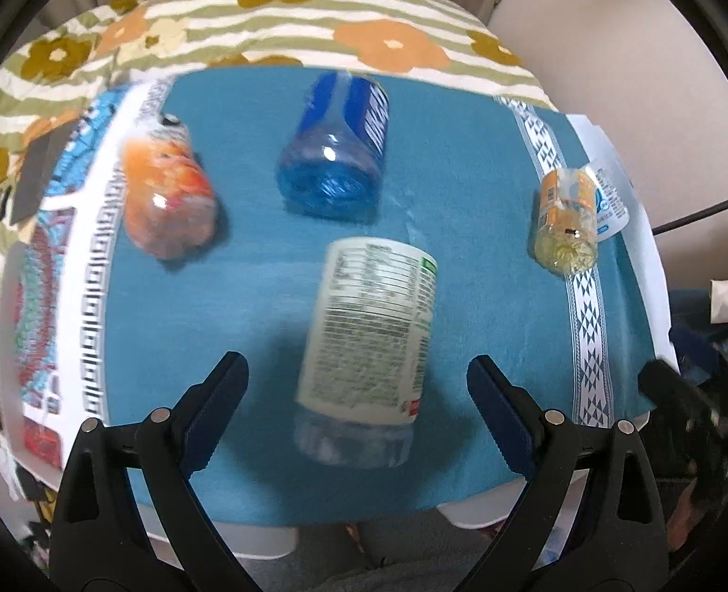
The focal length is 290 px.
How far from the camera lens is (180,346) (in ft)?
0.515

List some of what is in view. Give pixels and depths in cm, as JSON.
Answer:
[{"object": "orange cup", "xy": [167, 196], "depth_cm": 12.0}, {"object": "blue cloth", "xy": [469, 234], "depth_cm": 21.4}, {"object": "yellow cup", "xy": [567, 220], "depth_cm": 18.0}, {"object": "white-and-green labelled cup", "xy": [371, 336], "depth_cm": 12.2}, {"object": "blue cup", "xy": [336, 149], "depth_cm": 14.0}]

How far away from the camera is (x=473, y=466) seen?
0.177 metres

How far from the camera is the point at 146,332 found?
15.3 centimetres

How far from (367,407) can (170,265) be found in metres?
0.157

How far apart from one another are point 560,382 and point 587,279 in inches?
4.49

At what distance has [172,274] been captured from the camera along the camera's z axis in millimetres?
164

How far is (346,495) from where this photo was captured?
0.516 feet

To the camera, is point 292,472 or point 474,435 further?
point 474,435

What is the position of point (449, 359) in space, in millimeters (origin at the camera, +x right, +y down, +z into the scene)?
(59, 45, 191)

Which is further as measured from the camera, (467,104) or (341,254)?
(467,104)

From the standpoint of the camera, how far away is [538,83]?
54.8 centimetres

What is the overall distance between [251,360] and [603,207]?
0.335 m

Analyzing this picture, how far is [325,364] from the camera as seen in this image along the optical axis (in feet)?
0.406

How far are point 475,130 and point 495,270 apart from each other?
0.152 metres

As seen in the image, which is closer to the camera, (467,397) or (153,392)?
(153,392)

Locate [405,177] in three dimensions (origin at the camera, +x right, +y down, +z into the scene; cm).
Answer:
(3.3, -9.3, 21.2)

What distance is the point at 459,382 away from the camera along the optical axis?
18.9cm
